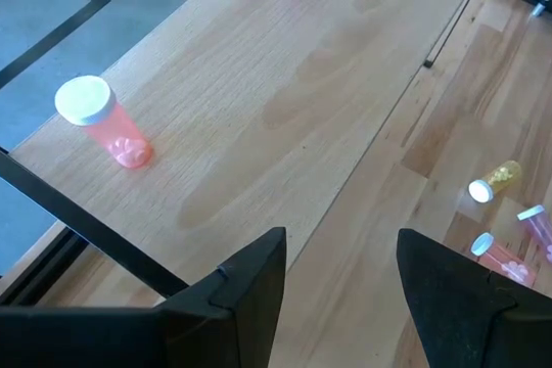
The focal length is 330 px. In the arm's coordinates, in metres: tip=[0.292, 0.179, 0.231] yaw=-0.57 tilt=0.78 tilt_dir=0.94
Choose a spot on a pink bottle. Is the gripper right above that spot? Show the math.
Pink bottle: at (87, 105)
Where the gripper would land: (315, 306)
Error right in the picture ≈ -0.123 m
Error up in the picture ≈ 0.075 m
Picture right, in the arm's axes = (cos(yaw), sin(yaw)) = (cos(-0.57), sin(-0.57)) = (0.842, -0.540)
Picture up, in the arm's axes = (-sin(yaw), cos(yaw)) = (0.540, 0.842)
Move = error right × picture right + error up × picture up = -0.123 × (0.842, -0.540) + 0.075 × (0.540, 0.842) = (-0.063, 0.130) m
Goal = tip + move = (0.292, 0.179) + (-0.063, 0.130) = (0.229, 0.309) m
Distance to move = √((-0.063)² + 0.130²) = 0.144 m
Lined up (within 0.02 m)? 0.144 ≥ 0.02, so no
